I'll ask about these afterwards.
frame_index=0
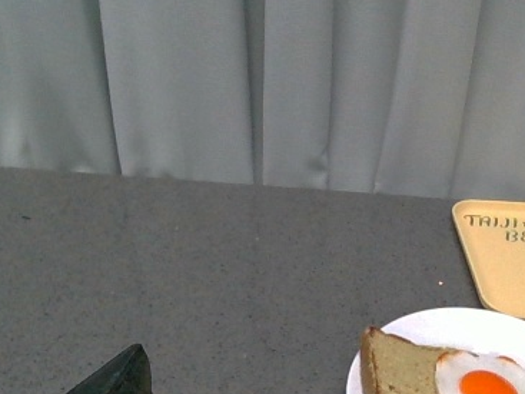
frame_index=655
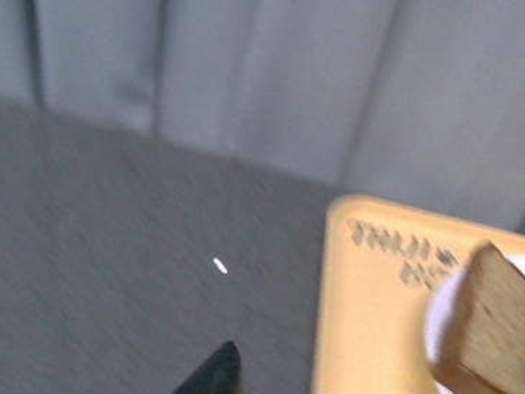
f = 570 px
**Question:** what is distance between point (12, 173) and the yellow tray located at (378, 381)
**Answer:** Around 11.6 inches.

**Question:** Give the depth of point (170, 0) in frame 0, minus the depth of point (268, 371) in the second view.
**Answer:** 13.2 inches.

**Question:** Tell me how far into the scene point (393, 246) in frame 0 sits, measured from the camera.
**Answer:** Around 24.6 inches.

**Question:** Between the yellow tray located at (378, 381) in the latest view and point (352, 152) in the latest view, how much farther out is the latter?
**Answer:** Around 5.0 inches.

